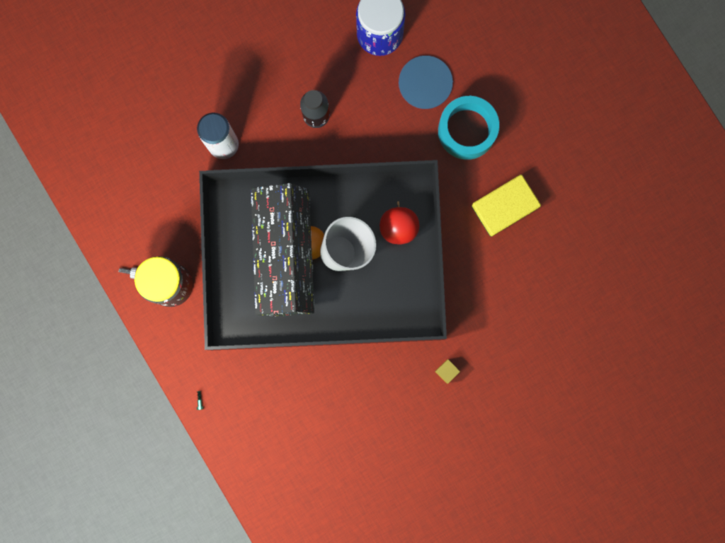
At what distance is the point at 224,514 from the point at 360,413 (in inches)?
38.11

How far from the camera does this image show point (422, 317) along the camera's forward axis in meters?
1.871

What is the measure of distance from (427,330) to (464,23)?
0.546m

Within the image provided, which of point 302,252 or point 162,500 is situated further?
point 162,500

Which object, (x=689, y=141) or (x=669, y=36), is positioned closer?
(x=689, y=141)

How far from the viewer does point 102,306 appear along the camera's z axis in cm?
274.1

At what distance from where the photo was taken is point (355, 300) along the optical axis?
187.5cm

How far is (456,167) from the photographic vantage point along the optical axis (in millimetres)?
1897

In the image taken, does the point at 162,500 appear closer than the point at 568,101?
No

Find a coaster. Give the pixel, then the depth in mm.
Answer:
[425, 82], 1907 mm

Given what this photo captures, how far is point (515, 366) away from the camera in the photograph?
1.866 meters

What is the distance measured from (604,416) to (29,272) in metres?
1.560

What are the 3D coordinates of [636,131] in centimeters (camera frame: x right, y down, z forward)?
(48.0, -24.4, 190.1)

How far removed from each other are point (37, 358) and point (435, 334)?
50.47 inches

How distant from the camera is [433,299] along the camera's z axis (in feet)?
6.148

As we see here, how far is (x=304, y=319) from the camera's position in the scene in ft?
6.142

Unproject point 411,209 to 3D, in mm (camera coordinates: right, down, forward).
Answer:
(85, -108, 1888)

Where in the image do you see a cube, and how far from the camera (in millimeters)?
(447,371), 1837 millimeters

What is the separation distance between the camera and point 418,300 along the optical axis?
6.148 feet
